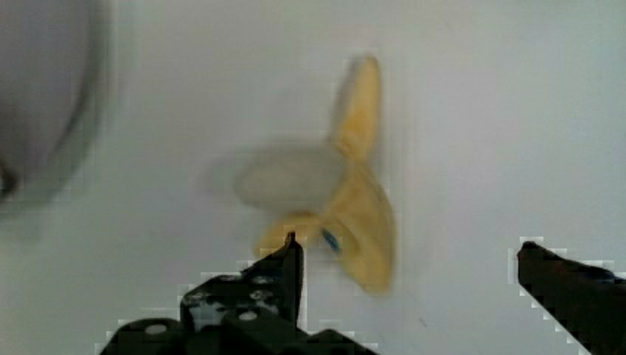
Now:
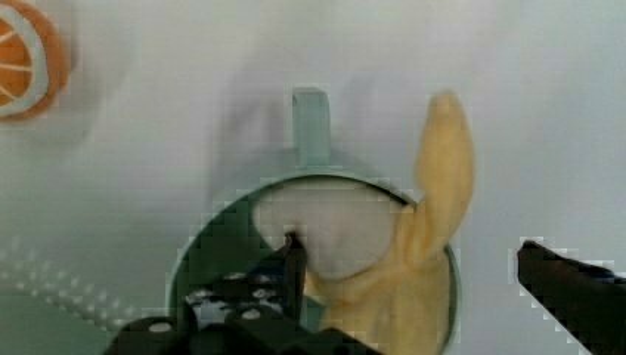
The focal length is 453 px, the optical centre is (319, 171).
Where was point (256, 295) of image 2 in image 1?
on the gripper
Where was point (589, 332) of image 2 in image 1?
on the gripper
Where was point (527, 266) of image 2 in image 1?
on the gripper
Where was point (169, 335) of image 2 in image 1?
on the gripper
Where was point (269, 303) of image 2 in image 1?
on the gripper
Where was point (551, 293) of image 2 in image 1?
on the gripper
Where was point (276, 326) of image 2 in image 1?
on the gripper
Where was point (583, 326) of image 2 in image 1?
on the gripper
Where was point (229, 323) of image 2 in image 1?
on the gripper
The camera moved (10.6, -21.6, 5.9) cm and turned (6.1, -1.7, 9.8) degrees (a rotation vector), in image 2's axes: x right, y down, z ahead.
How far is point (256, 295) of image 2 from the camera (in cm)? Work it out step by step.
Match in image 1: it moves with the camera, so can't triangulate
Depth ≈ 11.4 cm
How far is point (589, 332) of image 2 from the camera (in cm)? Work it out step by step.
Match in image 1: it moves with the camera, so can't triangulate
Depth ≈ 12.5 cm
